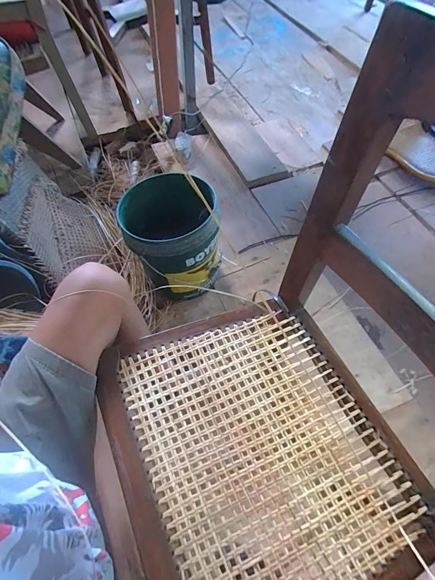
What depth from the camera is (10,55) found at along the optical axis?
0.92m

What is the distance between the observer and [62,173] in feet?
4.80

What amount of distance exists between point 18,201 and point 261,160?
105.2 centimetres

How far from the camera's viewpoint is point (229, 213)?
130.1 cm

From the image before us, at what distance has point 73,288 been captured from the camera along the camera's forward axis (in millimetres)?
517

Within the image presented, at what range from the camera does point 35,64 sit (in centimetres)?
113.8

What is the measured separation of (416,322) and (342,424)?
0.21 meters

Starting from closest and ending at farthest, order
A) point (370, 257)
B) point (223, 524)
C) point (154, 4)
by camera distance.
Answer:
point (370, 257), point (223, 524), point (154, 4)

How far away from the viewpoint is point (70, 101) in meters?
1.70

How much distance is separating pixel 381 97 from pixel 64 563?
555mm

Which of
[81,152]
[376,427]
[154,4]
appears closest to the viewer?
[376,427]

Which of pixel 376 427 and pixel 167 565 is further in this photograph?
pixel 376 427

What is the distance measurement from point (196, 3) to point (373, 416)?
1.61m

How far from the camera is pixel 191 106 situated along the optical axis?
1620 millimetres

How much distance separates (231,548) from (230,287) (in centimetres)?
80.0

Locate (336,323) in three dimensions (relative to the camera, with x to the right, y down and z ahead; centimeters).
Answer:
(39.0, 11.1, 102.9)

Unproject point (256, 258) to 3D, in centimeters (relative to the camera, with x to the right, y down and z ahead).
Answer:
(14.7, -11.8, 118.3)

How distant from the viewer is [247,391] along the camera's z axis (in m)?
0.52

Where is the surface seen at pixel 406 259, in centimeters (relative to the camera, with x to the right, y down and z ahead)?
(71.8, -11.7, 119.5)

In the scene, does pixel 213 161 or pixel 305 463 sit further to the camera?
pixel 213 161

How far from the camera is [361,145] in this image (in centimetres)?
32.6

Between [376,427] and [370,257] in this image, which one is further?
[376,427]

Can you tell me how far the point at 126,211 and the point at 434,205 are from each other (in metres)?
1.24
